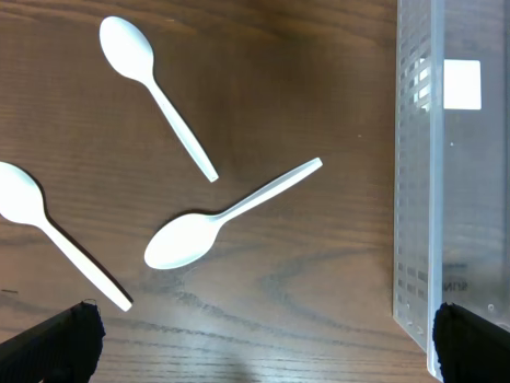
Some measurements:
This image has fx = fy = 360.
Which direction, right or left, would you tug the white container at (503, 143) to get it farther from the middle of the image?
Right.
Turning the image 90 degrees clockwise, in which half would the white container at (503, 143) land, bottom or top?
Bottom.
